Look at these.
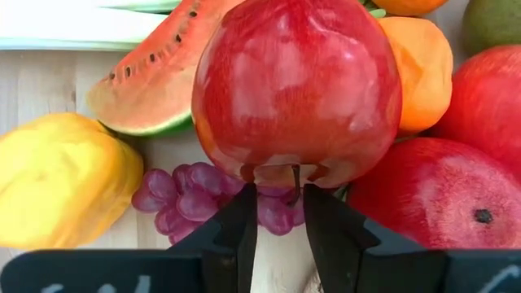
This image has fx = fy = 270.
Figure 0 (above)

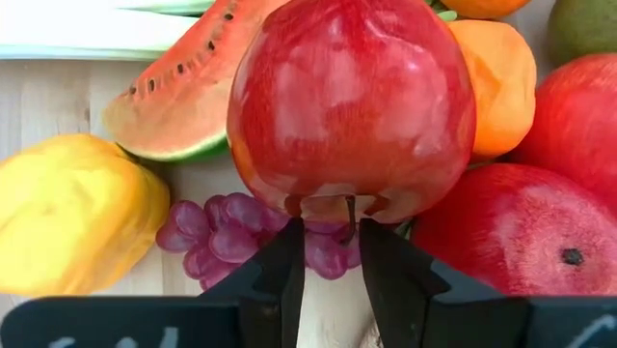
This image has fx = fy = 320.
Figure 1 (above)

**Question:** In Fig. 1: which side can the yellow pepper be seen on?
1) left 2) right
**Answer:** 1

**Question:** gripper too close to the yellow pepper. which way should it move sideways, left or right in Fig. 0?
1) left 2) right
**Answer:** 2

